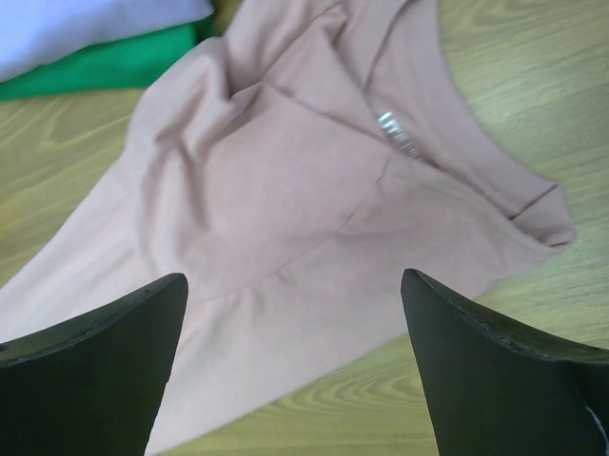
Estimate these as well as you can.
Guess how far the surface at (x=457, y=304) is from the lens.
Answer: 10.2 centimetres
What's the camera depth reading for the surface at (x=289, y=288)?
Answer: 28.4 centimetres
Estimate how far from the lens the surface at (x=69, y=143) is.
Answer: 33.8 centimetres
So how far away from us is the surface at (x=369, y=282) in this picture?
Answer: 25.9 centimetres
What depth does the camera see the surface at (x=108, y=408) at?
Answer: 9.0 centimetres
